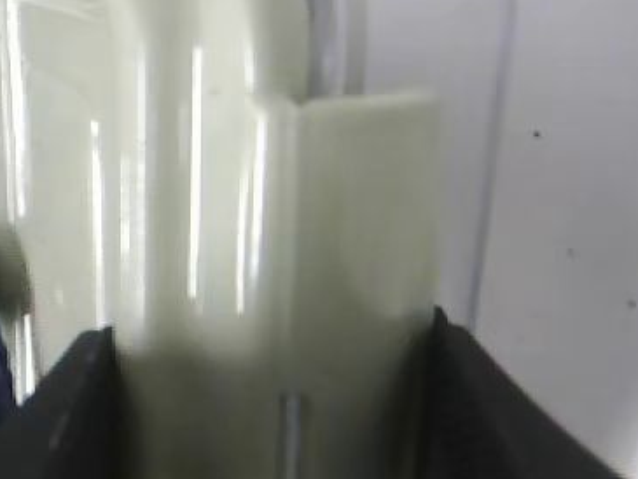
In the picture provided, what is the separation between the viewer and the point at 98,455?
0.314ft

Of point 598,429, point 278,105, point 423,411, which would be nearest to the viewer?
point 278,105

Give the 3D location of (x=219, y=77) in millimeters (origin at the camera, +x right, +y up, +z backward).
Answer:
(-10, 16, -84)

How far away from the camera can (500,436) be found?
0.290 ft

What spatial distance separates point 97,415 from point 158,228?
22 millimetres

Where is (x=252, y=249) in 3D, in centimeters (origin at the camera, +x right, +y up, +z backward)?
(-0.7, -0.1, -8.5)

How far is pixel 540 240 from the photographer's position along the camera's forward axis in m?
0.16

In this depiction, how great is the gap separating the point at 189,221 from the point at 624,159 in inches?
3.26

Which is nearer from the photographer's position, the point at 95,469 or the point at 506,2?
the point at 95,469

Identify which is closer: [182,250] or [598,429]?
[182,250]

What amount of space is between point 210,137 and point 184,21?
0.01 metres

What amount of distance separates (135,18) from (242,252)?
0.03 metres

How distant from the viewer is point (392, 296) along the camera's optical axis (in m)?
0.09

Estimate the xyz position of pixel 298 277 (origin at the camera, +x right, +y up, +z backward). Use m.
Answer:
(-0.002, -0.004, -0.086)

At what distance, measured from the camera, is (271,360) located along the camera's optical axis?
0.292ft

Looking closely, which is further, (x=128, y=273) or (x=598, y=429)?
(x=598, y=429)

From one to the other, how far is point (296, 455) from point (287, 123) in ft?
0.12

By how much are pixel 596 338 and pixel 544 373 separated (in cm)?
1.3

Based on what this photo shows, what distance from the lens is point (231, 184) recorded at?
8.5 cm

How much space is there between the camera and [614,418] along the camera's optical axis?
14.5 centimetres

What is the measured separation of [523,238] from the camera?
0.522 feet

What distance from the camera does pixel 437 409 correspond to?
10.2 centimetres

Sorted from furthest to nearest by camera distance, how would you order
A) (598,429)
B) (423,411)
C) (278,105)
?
1. (598,429)
2. (423,411)
3. (278,105)
